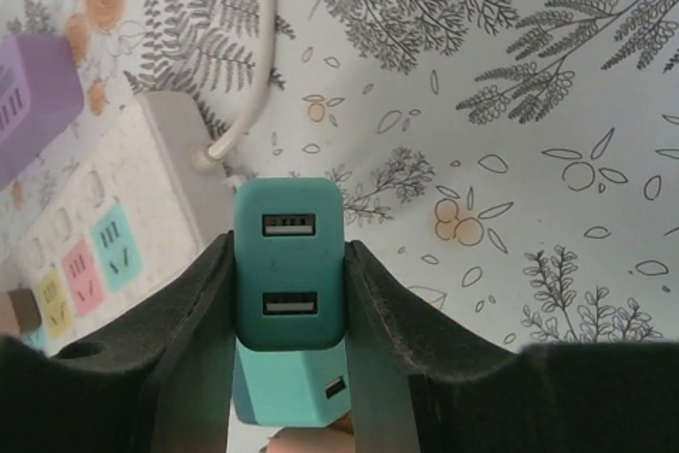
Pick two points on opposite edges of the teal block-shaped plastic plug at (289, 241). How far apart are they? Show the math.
Physical size ≈ 3.9 cm
Edge pixels: (289, 178), (289, 350)
Apparent size = 350 − 178 = 172 px
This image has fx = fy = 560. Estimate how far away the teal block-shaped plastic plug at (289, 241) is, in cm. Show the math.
Distance = focal length × physical size / apparent size = 560 × 3.9 / 172 = 12.7 cm
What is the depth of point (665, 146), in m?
0.138
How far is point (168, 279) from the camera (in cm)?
23.0
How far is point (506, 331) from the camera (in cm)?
17.0
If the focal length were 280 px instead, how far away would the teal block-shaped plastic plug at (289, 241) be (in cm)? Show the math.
Distance = focal length × physical size / apparent size = 280 × 3.9 / 172 = 6.3 cm
